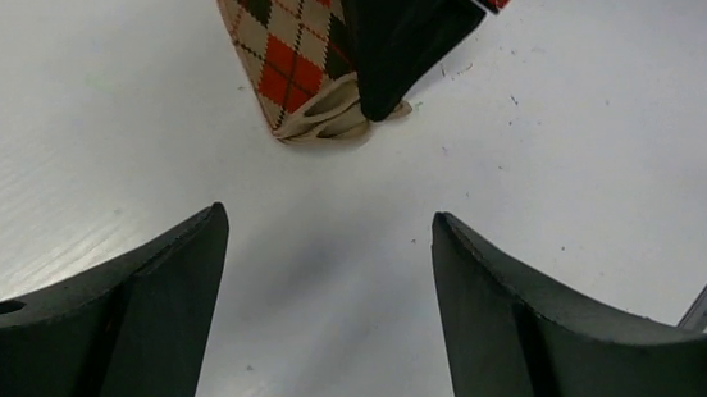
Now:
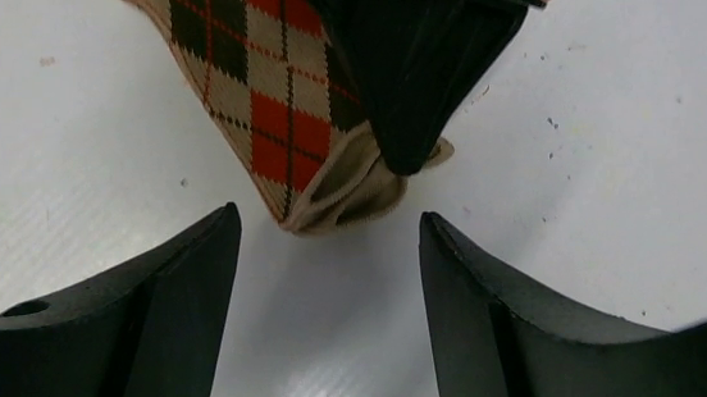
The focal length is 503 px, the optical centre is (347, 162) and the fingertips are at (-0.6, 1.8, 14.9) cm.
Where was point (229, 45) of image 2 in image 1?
out of view
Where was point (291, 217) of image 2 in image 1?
[282, 127]
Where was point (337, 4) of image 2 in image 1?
out of view
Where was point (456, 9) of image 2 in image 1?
[440, 1]
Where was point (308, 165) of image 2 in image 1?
[300, 96]
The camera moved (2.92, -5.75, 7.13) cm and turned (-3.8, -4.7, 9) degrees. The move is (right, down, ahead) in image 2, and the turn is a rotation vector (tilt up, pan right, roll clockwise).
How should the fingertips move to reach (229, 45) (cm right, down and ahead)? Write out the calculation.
Match in image 1: out of view, so can't triangulate
Depth by eye ~ 21.2 cm
Right of the camera = (x - centre x) * depth / focal length = (229 - 347) * 21.2 / 503 = -5.0 cm
Down from the camera = (y - centre y) * depth / focal length = (45 - 162) * 21.2 / 503 = -4.9 cm
From the fingertips = (right, down, depth) - fingertips = (-5.0, -4.9, 21.2) - (-0.6, 1.8, 14.9) = (-4.4, -6.7, 6.3) cm
Between the fingers? no
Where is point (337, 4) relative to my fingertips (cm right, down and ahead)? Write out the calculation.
Match in image 1: out of view, so can't triangulate
Depth by eye ~ 15.2 cm
Right of the camera = (x - centre x) * depth / focal length = (337 - 347) * 15.2 / 503 = -0.3 cm
Down from the camera = (y - centre y) * depth / focal length = (4 - 162) * 15.2 / 503 = -4.8 cm
From the fingertips = (right, down, depth) - fingertips = (-0.3, -4.8, 15.2) - (-0.6, 1.8, 14.9) = (0.3, -6.6, 0.3) cm
Between the fingers? no
